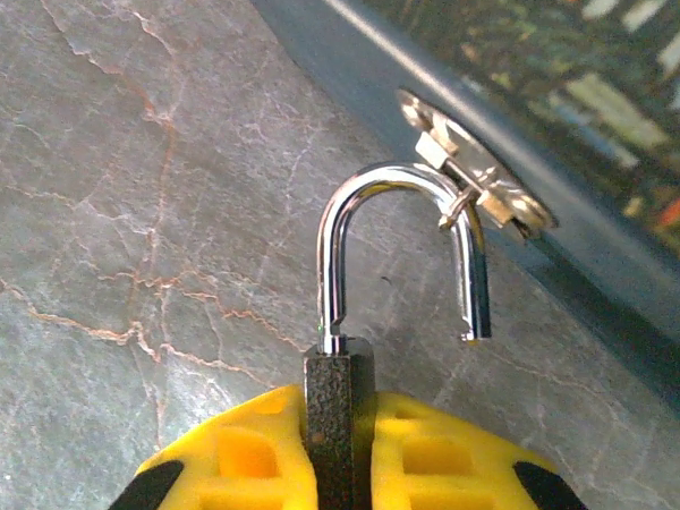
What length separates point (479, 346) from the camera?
105mm

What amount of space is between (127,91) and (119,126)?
1.2 centimetres

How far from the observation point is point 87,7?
0.497ft

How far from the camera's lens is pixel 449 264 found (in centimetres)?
10.9

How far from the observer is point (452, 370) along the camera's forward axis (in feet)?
0.350

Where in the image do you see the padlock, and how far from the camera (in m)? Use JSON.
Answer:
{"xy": [340, 400], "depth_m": 0.070}

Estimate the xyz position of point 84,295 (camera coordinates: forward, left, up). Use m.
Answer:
(0.139, 0.080, -0.013)

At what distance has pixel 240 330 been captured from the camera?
123 mm

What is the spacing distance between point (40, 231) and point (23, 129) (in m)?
0.038

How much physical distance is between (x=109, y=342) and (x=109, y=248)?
2.9 cm

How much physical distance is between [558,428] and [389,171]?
7.4cm

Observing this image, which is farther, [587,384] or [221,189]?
[221,189]

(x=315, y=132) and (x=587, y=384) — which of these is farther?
(x=315, y=132)

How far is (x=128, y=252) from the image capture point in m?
0.136

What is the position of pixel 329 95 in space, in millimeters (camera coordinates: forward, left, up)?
(123, 3, 45)

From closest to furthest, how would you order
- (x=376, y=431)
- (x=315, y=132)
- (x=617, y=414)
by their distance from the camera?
(x=376, y=431) < (x=617, y=414) < (x=315, y=132)

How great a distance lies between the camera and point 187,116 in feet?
0.444

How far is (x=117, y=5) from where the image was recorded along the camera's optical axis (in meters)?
0.148
